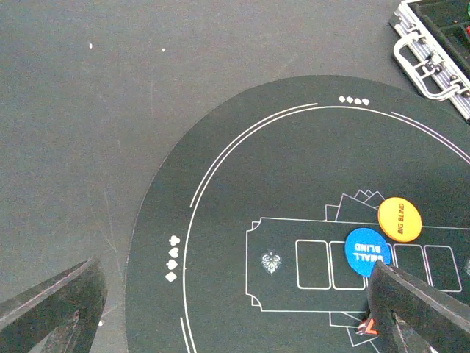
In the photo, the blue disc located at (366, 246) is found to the right of the gripper.
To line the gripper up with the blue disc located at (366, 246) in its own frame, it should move 0.13 meters to the right and 0.12 meters down.
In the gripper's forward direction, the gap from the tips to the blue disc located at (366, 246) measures 0.16 meters.
